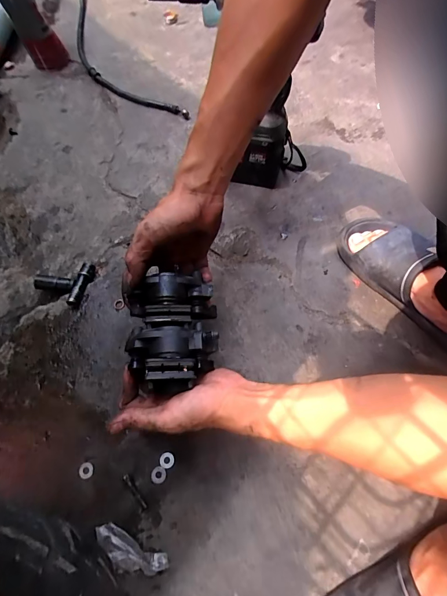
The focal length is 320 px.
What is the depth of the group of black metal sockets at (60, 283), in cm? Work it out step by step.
Edges: (33, 279), (94, 279)
True size ≈ 9.8 cm
Size in pixels = 94 - 33 = 61 px
Depth = focal length · true size / size in pixels = 320 · 9.8 / 61 = 51.4 cm
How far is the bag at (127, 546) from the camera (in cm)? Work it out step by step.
Edges: (95, 529), (166, 569)
True size ≈ 9.6 cm
Size in pixels = √((166 - 95)² + (569 - 529)²) = 81 px
Depth = focal length · true size / size in pixels = 320 · 9.6 / 81 = 37.9 cm
